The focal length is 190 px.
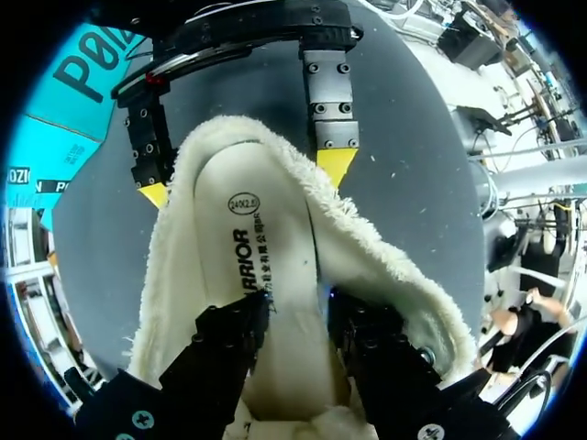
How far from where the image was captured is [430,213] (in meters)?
0.124

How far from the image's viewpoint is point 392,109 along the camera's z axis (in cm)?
12.1

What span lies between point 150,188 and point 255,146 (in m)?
0.061

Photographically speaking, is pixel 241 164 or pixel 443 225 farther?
pixel 443 225

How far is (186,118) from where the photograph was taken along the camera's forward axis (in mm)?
118

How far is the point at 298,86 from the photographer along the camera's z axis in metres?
0.119

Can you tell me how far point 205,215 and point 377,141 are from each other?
0.122 metres

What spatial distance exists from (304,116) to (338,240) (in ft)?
0.300

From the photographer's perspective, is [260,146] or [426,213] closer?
[260,146]

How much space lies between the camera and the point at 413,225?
0.124 metres

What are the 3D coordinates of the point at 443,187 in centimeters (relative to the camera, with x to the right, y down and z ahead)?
(11.4, -3.2, 12.3)

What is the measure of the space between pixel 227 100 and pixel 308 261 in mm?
133

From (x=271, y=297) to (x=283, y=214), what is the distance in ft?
0.154

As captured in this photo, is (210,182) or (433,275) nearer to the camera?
(210,182)

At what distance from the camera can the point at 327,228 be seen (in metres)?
0.088

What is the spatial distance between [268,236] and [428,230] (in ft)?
0.380

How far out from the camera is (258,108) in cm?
11.9

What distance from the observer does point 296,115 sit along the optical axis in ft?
0.394

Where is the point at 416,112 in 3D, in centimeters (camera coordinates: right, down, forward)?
(9.7, -9.8, 12.1)

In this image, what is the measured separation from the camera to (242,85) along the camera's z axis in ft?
0.388

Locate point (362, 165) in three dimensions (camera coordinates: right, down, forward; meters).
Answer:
(0.041, -0.042, 0.122)
